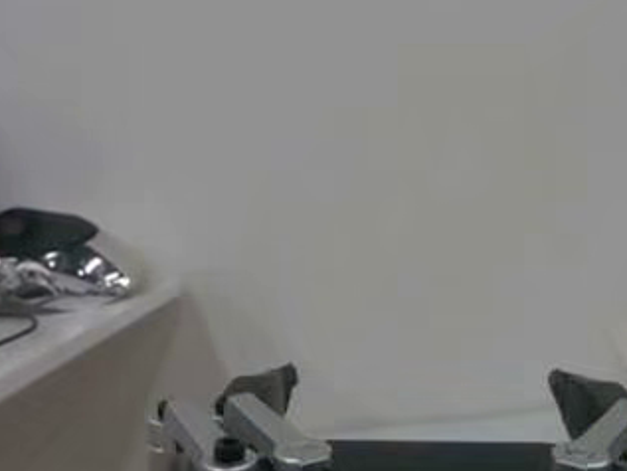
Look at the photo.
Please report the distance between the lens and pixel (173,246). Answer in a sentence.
The depth is 751 millimetres.
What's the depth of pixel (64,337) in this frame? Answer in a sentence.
It's 583 millimetres away.
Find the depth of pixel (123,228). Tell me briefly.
Looks like 763 millimetres.
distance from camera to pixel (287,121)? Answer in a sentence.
The camera is 703 millimetres from pixel (287,121).
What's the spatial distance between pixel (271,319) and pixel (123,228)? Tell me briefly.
Straight line: 196 millimetres.
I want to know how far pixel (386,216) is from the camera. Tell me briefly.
Approximately 691 millimetres.
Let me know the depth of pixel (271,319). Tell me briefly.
Around 735 millimetres.
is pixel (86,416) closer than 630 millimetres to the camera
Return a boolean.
False
